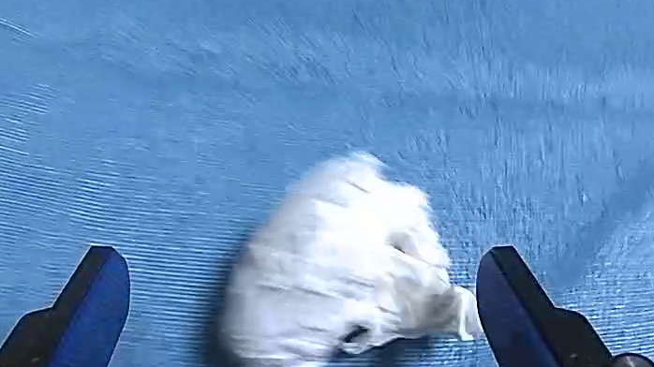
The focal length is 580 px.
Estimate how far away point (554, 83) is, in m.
0.19
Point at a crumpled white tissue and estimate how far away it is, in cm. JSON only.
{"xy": [343, 283], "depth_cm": 12.3}
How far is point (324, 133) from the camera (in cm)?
17.5
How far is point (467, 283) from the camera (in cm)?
15.0
